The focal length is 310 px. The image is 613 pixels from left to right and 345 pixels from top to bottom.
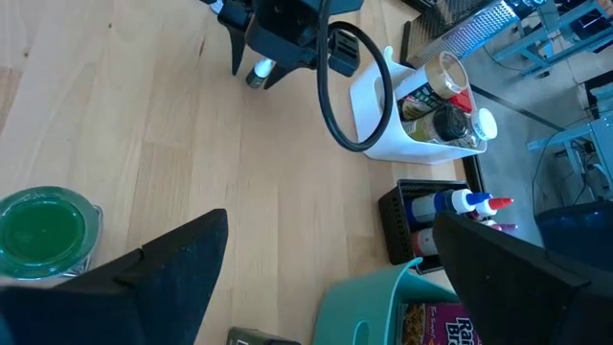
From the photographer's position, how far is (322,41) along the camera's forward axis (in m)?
0.245

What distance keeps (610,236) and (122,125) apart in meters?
2.976

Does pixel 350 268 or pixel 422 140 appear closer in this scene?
pixel 350 268

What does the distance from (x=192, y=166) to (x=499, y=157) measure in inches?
105.71

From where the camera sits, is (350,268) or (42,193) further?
(350,268)

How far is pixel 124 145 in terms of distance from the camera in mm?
278

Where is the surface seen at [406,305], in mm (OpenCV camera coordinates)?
(122, 161, 371)

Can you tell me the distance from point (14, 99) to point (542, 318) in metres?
0.346

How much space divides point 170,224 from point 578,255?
2933 mm

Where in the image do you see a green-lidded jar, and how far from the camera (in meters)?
(43,230), 0.148 meters

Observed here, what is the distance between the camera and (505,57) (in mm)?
3016

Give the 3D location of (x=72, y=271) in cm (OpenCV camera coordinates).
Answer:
(-11.9, 5.2, 15.8)

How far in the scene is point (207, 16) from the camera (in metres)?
0.367

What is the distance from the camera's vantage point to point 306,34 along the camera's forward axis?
9.85 inches

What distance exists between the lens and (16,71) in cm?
25.2

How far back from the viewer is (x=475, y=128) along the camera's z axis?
16.75 inches

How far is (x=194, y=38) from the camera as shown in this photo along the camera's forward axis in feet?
1.148

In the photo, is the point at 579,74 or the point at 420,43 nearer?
the point at 420,43
